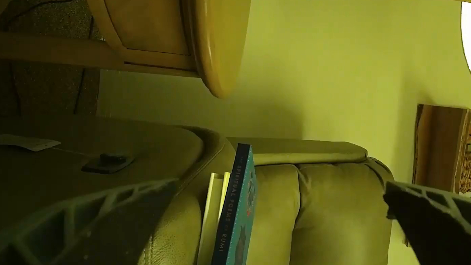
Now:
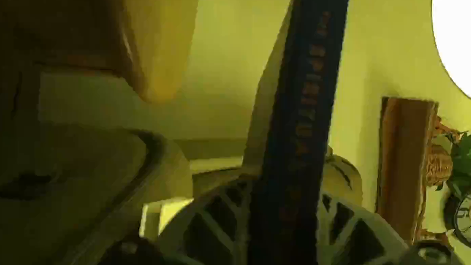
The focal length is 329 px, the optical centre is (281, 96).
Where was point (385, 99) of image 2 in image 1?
[421, 106]
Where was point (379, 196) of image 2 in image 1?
hidden
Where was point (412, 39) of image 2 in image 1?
[448, 48]
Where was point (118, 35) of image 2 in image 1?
[203, 42]
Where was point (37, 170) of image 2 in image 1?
[113, 153]
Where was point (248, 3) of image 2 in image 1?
[289, 14]
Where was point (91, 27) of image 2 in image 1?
[180, 36]
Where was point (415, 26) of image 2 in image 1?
[450, 36]
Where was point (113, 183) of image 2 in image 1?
[179, 164]
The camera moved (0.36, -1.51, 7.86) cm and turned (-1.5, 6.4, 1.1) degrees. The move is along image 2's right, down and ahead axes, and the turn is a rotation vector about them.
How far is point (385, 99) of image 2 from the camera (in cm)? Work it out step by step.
In image 1: (421, 106)
Lens distortion: small
With the camera's turn undone = (421, 106) rotated by (1.5, -6.4, -1.1) degrees = (379, 95)
Shift in x = 379 − 385 = -6 px, too small to triangulate
Depth ≈ 132.5 cm
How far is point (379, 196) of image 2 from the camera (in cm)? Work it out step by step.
In image 1: hidden, so can't triangulate
Depth ≈ 133.5 cm
